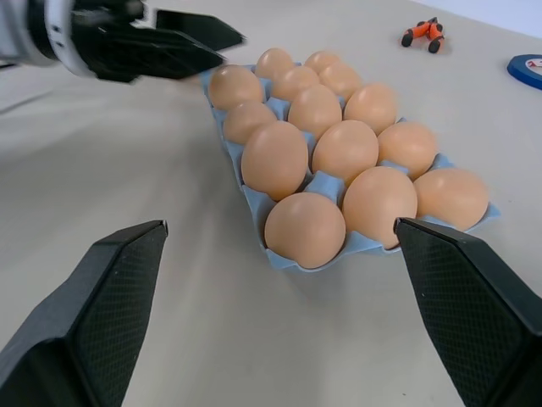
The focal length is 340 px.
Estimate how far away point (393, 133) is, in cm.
22.6
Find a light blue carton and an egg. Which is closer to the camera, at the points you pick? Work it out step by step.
Light blue carton: pixel (320, 182), depth ≈ 19.9 cm
Egg: pixel (306, 229), depth ≈ 16.5 cm
Depths: 16.5 < 19.9
Closer: egg
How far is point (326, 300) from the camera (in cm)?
17.9
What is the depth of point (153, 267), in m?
0.092
